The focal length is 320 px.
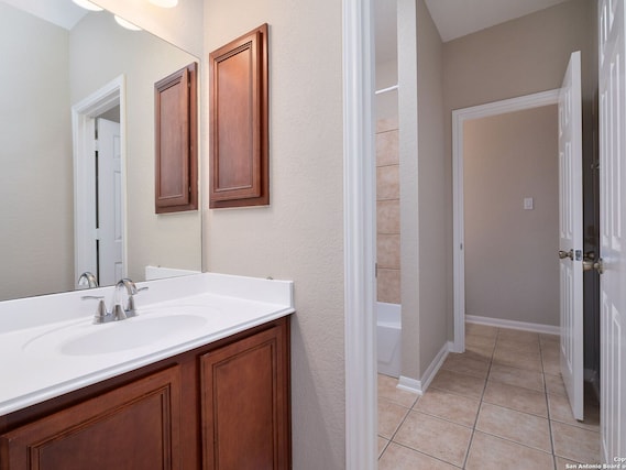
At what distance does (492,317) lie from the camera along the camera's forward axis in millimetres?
3400

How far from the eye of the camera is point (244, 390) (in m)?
1.09

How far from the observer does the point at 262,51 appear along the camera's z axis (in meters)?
1.34

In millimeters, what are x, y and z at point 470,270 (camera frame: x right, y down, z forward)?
(1746, 391, 3558)

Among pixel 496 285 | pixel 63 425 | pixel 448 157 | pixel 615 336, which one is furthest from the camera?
pixel 496 285

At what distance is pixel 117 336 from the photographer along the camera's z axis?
3.59 feet

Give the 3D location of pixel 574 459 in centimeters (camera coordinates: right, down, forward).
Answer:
(119, 102, 146)

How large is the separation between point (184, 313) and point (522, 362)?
254cm

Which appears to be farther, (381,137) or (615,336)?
(381,137)

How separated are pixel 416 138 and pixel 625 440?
1655 mm

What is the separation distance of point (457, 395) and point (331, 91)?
1.94 meters

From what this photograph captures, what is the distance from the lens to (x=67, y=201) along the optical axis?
1.14 meters

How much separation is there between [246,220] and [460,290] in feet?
6.80

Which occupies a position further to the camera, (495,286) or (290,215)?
(495,286)

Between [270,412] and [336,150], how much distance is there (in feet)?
3.31

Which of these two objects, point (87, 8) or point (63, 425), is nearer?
point (63, 425)

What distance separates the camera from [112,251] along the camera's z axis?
1.27 m

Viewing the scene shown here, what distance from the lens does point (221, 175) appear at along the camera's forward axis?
1.49 meters

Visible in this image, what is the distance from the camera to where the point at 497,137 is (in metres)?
3.37

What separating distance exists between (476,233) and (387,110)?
1671mm

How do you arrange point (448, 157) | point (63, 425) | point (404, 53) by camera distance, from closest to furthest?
point (63, 425) → point (404, 53) → point (448, 157)

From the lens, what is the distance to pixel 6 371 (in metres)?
0.74

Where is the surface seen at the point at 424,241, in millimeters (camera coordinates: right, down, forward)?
(743, 44, 2139)
